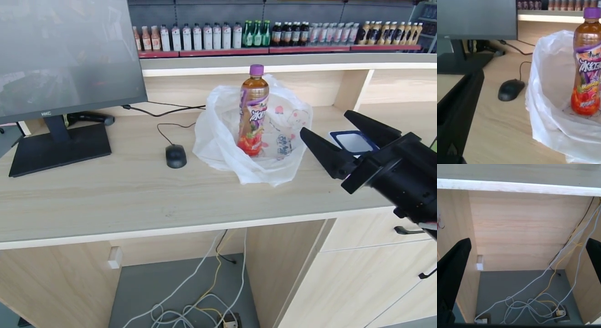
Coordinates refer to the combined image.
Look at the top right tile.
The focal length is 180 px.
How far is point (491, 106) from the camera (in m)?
0.45
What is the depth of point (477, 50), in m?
0.80
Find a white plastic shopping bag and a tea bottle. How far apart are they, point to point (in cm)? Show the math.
White plastic shopping bag: pixel (547, 106), depth ≈ 32.4 cm
Tea bottle: pixel (589, 61), depth ≈ 33.6 cm
Gap in the image plane ≈ 11.3 cm
Depth gap = 33.6 - 32.4 = 1.2 cm
Distance = √(gap in the image plane² + depth gap²) = √(11.3² + 1.2²) = 11.4 cm
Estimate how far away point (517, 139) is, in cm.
35.3
